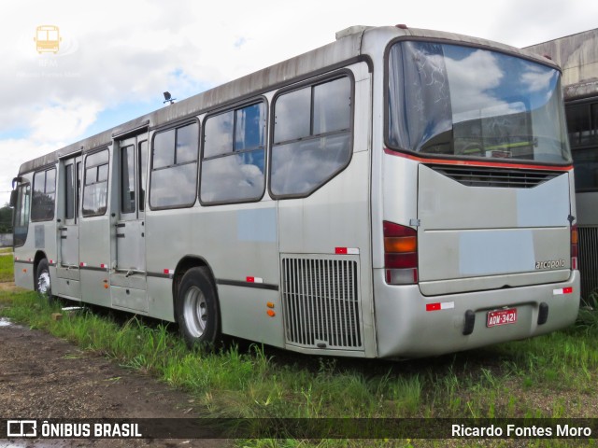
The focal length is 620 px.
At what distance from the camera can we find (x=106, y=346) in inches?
292

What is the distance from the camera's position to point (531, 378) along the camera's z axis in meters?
5.41

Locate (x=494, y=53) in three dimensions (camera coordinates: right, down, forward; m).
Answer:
(1.78, -1.55, 5.61)

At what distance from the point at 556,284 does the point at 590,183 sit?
228 cm

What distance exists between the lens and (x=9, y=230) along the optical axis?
221ft

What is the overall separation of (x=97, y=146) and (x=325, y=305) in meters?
5.97

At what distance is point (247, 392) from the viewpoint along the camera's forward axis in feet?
16.7

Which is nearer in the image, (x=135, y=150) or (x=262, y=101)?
(x=262, y=101)

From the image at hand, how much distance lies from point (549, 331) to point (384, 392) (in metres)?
1.76

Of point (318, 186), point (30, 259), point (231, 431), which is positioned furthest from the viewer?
point (30, 259)

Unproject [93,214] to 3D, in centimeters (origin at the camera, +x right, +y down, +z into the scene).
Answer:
(-324, -16, 974)

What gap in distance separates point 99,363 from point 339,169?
12.0 feet

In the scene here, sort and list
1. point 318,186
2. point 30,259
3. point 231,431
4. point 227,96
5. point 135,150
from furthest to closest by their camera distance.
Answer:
point 30,259
point 135,150
point 227,96
point 318,186
point 231,431

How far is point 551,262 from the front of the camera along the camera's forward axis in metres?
5.71

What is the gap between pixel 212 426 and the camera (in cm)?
473

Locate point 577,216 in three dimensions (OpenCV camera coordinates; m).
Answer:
(3.37, -0.10, 7.43)

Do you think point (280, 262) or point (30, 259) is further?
point (30, 259)

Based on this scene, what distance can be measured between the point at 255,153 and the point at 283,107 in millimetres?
578

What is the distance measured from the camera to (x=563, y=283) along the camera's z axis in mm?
5801

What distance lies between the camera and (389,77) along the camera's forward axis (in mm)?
4922

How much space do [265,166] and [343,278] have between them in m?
1.56

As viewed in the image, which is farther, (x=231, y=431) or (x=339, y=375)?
(x=339, y=375)

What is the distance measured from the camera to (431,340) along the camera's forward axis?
4.84 metres
